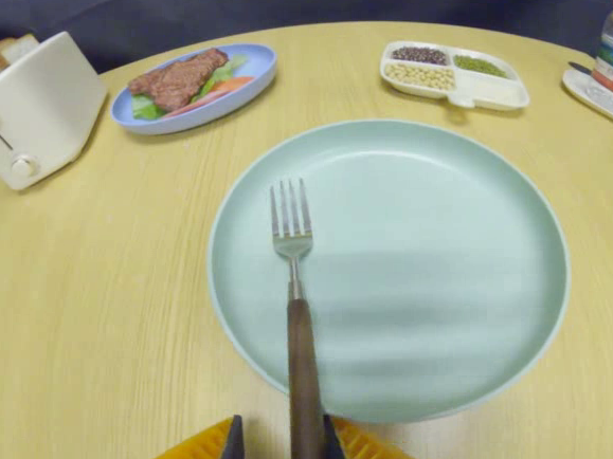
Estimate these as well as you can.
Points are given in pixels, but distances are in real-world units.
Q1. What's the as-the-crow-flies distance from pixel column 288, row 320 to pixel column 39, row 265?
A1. 9.5 in.

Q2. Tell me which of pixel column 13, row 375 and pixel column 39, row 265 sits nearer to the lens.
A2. Pixel column 13, row 375.

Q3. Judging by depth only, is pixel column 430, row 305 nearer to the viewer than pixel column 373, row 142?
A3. Yes.

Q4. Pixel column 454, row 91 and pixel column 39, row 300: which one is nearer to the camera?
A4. Pixel column 39, row 300.

